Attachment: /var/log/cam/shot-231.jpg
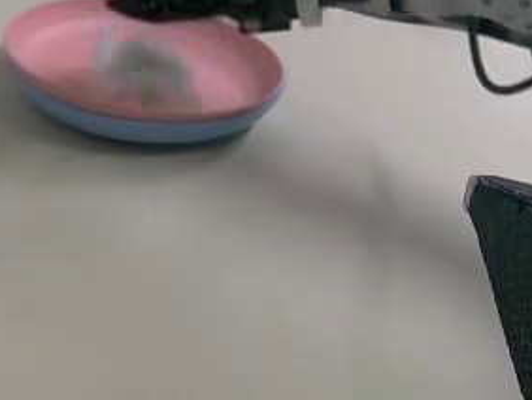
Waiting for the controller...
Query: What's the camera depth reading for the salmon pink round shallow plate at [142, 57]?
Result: 52.7 cm
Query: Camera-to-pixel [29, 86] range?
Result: 42.8 cm
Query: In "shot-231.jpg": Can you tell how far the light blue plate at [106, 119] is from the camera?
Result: 42.1 cm
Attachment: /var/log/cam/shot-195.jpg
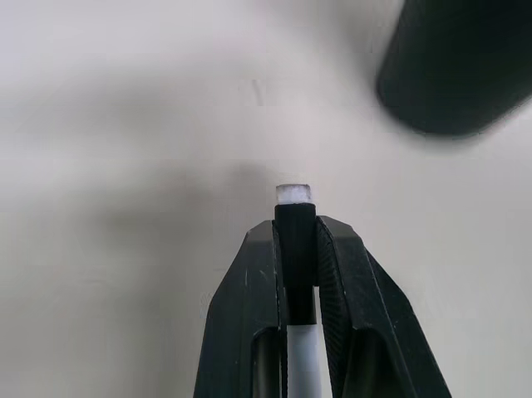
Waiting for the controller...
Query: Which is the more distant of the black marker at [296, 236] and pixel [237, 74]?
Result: pixel [237, 74]
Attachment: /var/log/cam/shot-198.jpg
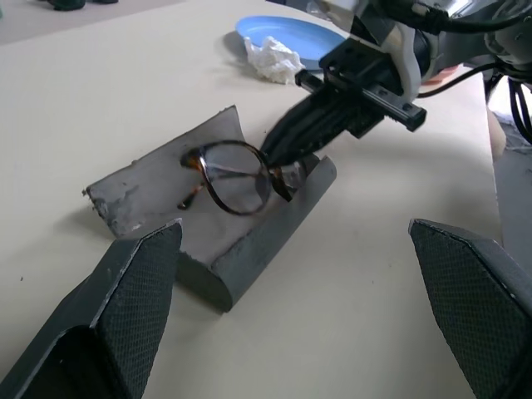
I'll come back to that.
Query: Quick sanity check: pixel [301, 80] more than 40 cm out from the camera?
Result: no
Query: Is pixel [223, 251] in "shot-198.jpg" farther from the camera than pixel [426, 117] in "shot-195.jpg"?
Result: yes
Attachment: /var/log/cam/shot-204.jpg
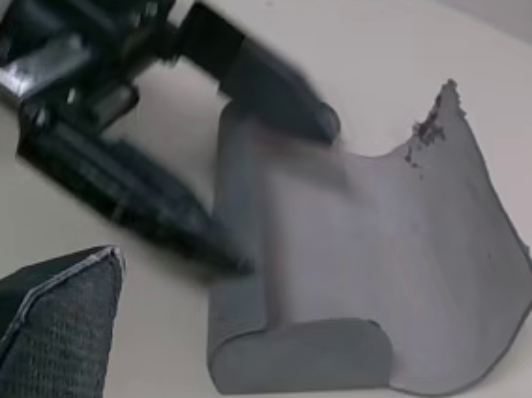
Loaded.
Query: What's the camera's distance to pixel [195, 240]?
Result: 22.5 cm
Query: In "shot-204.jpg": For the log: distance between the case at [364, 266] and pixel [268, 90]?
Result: 7.8 cm
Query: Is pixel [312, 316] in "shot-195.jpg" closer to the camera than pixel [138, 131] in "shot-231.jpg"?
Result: yes
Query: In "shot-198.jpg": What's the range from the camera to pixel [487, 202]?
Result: 31.9 cm
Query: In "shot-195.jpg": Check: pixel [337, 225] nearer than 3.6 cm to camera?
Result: no
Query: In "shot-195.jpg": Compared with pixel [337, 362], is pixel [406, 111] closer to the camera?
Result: no
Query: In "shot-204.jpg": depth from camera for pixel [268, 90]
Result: 28.9 cm
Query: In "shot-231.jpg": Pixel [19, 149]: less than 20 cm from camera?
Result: no
